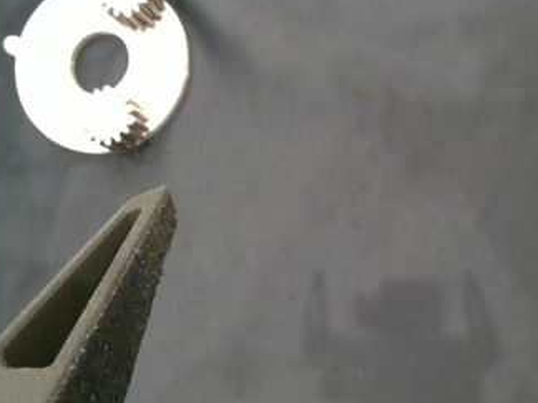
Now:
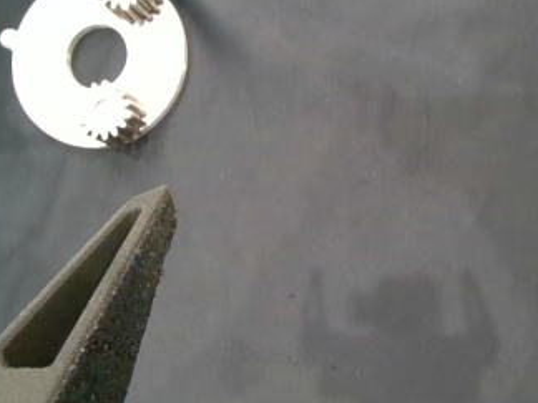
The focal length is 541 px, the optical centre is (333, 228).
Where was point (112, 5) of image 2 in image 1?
[114, 12]
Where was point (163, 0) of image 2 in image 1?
[165, 7]
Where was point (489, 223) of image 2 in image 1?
[489, 225]
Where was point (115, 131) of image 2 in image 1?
[118, 137]
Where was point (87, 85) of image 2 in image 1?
[89, 91]
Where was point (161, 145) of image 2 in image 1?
[164, 150]
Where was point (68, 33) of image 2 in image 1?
[72, 40]
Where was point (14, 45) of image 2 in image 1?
[17, 52]
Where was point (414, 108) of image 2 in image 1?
[414, 112]
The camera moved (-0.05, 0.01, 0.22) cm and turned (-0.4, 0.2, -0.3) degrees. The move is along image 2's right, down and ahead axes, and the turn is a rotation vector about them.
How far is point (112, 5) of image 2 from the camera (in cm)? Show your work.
Match in image 1: (114, 12)
Lens distortion: small
Without the rotation = (114, 12) rotated by (0.4, -0.2, 0.3) degrees = (112, 6)
Parallax in y = 6 - 5 = 1 px, too small to triangulate
Depth by eye ≈ 38.4 cm
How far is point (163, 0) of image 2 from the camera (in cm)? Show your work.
Match in image 1: (165, 7)
Lens distortion: small
Without the rotation = (165, 7) rotated by (0.4, -0.2, 0.3) degrees = (164, 1)
Parallax in x = 164 - 163 = 1 px, too small to triangulate
Depth by eye ≈ 39.8 cm
